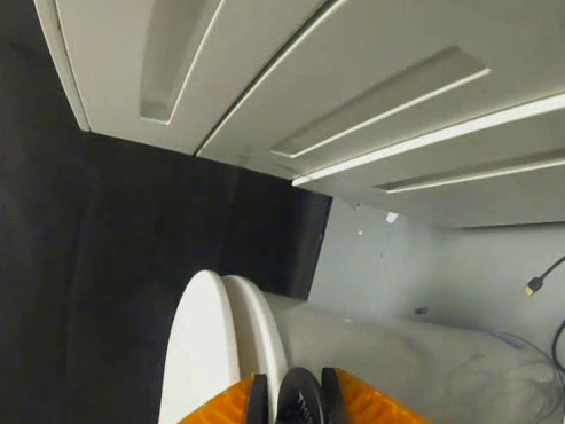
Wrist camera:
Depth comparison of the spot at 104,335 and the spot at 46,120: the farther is the spot at 104,335.
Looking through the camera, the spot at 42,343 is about 91.1 centimeters away.
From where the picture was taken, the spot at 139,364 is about 111.0 centimeters away.
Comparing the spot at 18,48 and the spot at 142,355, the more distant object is the spot at 142,355.
